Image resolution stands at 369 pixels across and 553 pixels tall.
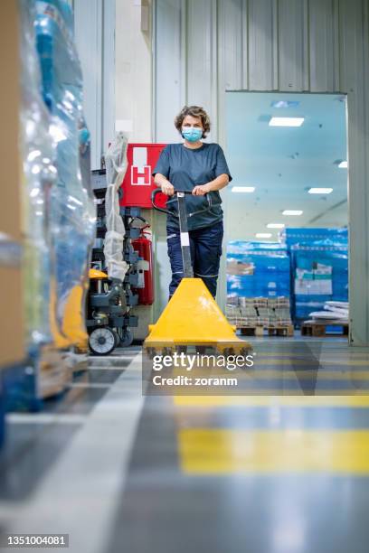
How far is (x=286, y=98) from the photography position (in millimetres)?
9891

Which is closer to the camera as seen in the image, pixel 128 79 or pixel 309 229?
pixel 128 79

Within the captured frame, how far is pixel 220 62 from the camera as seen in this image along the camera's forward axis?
22.8 feet

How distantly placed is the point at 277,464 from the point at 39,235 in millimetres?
650

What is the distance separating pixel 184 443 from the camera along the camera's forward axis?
1.19m

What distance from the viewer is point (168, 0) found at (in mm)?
6965

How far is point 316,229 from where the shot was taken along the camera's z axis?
12391 mm

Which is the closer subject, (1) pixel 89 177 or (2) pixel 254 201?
(1) pixel 89 177

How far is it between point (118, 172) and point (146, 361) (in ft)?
8.54

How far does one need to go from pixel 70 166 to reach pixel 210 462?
0.66m

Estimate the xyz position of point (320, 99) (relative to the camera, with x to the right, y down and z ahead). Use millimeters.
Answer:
(2303, -2991, 9789)

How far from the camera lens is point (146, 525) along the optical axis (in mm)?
726

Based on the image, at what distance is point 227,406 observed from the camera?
70.8 inches

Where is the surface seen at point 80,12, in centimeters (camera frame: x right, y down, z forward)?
(-124, -313, 686)

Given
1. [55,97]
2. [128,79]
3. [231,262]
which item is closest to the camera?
[55,97]

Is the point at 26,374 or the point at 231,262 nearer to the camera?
the point at 26,374

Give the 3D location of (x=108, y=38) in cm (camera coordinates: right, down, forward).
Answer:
(-91, -283, 688)

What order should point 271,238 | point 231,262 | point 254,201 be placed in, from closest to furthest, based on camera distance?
point 231,262 < point 254,201 < point 271,238

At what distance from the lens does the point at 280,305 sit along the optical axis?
32.6 feet

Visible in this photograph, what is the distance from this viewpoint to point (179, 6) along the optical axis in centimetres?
699

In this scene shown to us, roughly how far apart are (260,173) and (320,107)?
18.5 ft

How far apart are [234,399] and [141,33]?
5.91m

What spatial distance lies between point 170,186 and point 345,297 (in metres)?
8.36
